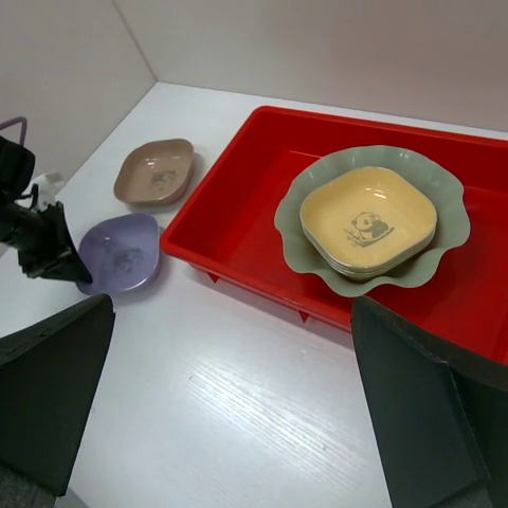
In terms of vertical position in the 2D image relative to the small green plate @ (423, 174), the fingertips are further down.
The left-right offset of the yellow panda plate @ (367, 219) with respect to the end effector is 0.162 m to the right.
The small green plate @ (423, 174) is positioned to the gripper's right.
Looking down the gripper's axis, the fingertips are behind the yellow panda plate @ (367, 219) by 0.300 m.
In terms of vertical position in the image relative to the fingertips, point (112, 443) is further down.
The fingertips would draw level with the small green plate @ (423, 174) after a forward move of 0.328 m.
